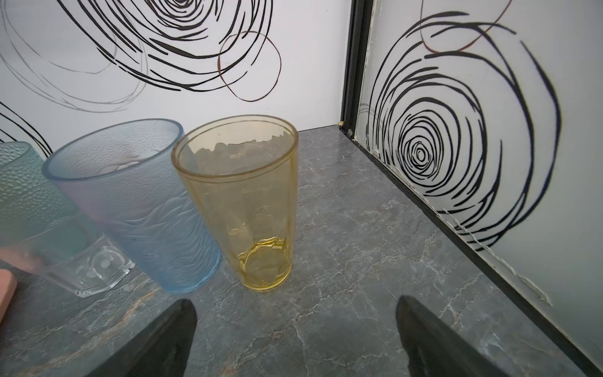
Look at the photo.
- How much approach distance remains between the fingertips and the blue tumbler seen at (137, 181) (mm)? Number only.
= 55
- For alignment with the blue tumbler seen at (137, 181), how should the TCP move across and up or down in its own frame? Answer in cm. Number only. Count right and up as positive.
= [-9.3, 3.3]
